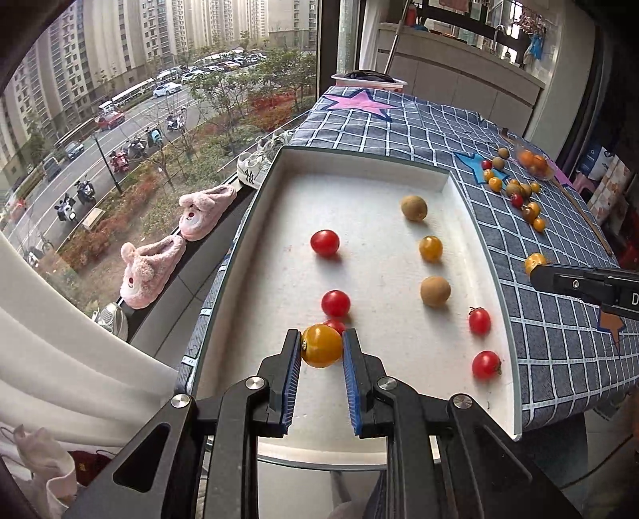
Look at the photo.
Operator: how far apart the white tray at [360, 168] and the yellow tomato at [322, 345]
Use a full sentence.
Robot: Between the white tray at [360, 168] and the yellow tomato at [322, 345], the distance is 23.0 centimeters.
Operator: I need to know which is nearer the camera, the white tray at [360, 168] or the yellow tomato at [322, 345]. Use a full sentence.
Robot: Between the white tray at [360, 168] and the yellow tomato at [322, 345], the one that comes first in depth is the yellow tomato.
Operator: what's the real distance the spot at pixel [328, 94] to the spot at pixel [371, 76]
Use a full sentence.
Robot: As the crow flies, the spot at pixel [328, 94] to the spot at pixel [371, 76] is 68.7 centimeters.
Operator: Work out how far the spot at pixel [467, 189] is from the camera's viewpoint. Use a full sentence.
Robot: The spot at pixel [467, 189] has a depth from the camera of 29.1 centimeters.
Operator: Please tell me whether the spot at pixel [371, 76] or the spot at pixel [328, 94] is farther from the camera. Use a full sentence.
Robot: Of the spot at pixel [371, 76] and the spot at pixel [328, 94], the more remote from the camera is the spot at pixel [371, 76].
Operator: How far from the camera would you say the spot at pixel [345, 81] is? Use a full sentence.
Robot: The spot at pixel [345, 81] lies at roughly 90.9 centimeters from the camera.
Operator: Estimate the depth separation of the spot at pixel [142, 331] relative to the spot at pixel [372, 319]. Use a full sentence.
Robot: The distance from the camera to the spot at pixel [142, 331] exceeds that to the spot at pixel [372, 319] by 39.4 centimeters.
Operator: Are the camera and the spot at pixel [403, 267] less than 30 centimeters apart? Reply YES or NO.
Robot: YES.
